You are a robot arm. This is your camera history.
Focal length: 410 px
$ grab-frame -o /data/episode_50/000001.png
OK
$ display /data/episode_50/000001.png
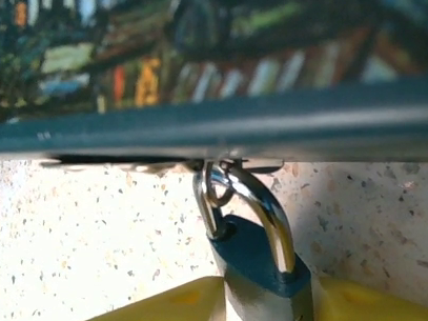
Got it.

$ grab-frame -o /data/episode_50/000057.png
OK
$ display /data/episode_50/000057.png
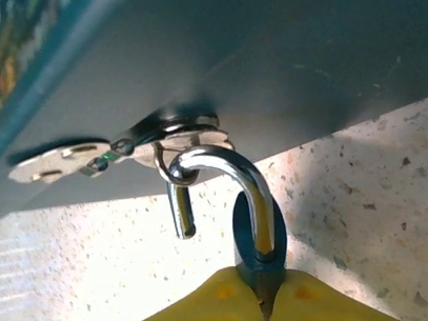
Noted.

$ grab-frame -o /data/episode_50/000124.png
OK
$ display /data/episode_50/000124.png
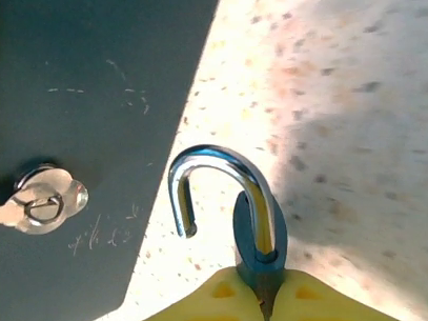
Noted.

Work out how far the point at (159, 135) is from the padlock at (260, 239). 58 mm
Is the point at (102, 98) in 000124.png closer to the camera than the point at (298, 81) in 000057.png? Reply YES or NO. NO
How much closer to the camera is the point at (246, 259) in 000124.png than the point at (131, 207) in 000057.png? 104 mm
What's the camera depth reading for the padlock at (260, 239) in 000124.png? 88 mm
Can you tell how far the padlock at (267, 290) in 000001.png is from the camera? 80 mm
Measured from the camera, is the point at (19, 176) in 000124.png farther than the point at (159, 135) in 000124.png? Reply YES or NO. NO
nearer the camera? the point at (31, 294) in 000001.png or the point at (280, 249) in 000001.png the point at (280, 249) in 000001.png
